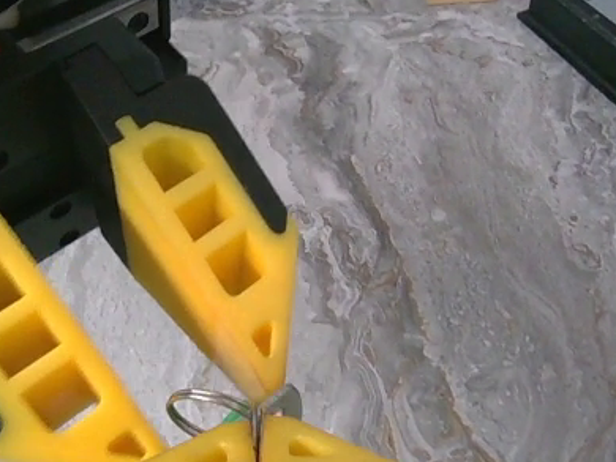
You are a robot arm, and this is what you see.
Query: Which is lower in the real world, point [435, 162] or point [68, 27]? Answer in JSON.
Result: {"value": "point [435, 162]"}
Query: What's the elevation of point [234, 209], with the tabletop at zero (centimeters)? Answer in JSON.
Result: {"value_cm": 25}
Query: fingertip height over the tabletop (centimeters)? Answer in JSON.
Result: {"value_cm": 26}
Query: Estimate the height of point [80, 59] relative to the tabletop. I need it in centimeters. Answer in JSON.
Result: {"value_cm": 28}
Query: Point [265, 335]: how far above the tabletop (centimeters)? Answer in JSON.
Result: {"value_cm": 24}
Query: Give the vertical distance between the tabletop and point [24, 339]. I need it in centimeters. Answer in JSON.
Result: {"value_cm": 26}
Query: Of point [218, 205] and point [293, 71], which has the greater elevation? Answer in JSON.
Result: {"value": "point [218, 205]"}
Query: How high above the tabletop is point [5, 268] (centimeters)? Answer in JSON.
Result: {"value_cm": 27}
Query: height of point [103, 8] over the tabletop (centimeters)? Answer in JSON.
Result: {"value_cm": 28}
